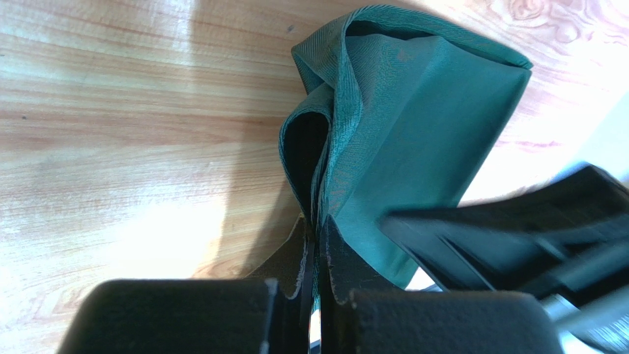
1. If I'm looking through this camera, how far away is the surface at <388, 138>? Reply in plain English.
8.1 inches or so.
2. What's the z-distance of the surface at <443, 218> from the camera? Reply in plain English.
7.4 inches, roughly.
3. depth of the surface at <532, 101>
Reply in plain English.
Around 11.8 inches.
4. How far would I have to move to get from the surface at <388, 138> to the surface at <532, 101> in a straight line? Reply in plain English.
They're about 7.5 inches apart.
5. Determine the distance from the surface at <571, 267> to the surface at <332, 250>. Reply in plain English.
Approximately 5.4 inches.
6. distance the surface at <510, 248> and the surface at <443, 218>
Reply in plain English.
1.5 inches or so.
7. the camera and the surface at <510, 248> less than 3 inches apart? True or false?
false
